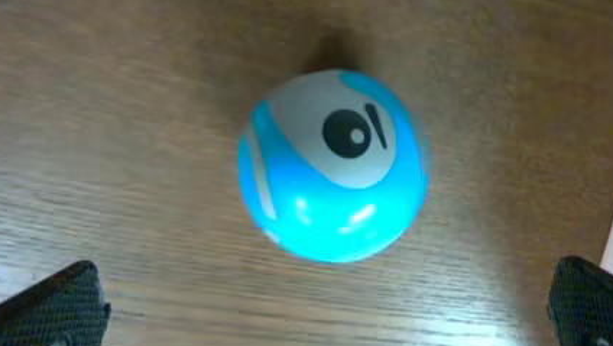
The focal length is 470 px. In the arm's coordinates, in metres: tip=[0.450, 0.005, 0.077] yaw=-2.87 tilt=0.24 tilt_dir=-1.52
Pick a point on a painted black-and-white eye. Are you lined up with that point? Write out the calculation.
Painted black-and-white eye: pixel (336, 125)
Going straight down, the gripper lands at: (322, 219)
Error right in the picture ≈ 0.004 m
Error up in the picture ≈ 0.025 m
Picture right, in the arm's axes = (cos(yaw), sin(yaw)) = (cos(-2.87), sin(-2.87)) = (-0.963, -0.268)
Picture up, in the arm's axes = (-sin(yaw), cos(yaw)) = (0.268, -0.963)
Move = error right × picture right + error up × picture up = 0.004 × (-0.963, -0.268) + 0.025 × (0.268, -0.963) = (0.003, -0.025) m
Target = tip + move = (0.450, 0.005) + (0.003, -0.025) = (0.453, -0.020) m
Distance to move = √(0.003² + (-0.025)²) = 0.025 m
Lined up (within 0.02 m)? 0.025 ≥ 0.02, so no
